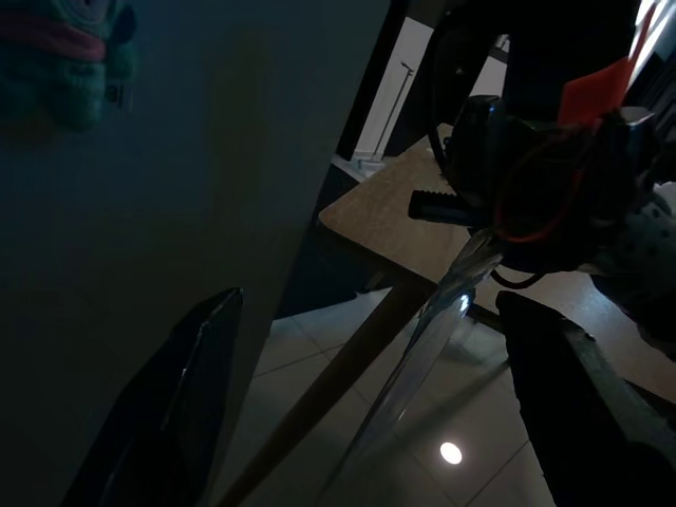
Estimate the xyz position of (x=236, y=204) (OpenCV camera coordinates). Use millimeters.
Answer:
(-91, -44, 372)

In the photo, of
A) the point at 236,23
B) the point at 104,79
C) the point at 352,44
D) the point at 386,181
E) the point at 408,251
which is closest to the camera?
the point at 104,79

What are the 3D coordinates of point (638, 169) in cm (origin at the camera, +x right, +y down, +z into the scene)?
(10.3, -2.9, 14.4)

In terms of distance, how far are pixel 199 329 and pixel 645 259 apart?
28.0 centimetres

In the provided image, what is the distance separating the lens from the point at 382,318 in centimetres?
52.8

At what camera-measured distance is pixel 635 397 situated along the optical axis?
0.070m

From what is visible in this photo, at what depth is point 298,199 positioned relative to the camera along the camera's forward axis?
413 mm

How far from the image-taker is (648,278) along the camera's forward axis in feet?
0.876

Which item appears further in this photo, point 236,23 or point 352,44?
point 352,44

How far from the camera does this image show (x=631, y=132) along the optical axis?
138 millimetres

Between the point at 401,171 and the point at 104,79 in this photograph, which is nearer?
the point at 104,79

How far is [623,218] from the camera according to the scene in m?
0.149

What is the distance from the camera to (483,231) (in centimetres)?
18.5

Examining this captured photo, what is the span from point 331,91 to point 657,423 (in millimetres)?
353

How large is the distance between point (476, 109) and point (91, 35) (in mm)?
185

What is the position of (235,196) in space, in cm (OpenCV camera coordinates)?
(-9.0, -5.0, 36.7)

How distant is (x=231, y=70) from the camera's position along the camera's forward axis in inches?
11.94

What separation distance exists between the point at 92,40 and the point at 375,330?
0.422 m

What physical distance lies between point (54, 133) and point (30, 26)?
78 mm

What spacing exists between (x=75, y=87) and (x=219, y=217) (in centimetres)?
16.8

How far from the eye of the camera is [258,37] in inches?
11.95

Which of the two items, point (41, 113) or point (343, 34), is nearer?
point (41, 113)

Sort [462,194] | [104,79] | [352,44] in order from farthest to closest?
[352,44] → [104,79] → [462,194]
